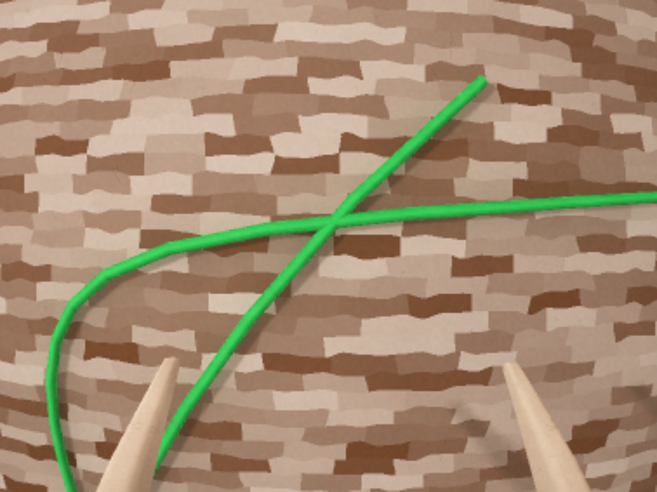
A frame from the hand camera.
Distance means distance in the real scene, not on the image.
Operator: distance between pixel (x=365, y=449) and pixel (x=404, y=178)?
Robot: Pixel (x=365, y=449) and pixel (x=404, y=178) are 138 millimeters apart.
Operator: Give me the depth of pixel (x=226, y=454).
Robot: From the lens, pixel (x=226, y=454) is about 235 millimeters away.
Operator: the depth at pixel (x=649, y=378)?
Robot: Along the camera's viewing axis, pixel (x=649, y=378) is 241 millimeters out.
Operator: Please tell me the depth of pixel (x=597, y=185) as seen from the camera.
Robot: Pixel (x=597, y=185) has a depth from the camera of 235 millimeters.
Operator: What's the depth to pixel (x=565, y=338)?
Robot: The range from the camera to pixel (x=565, y=338) is 238 millimeters.
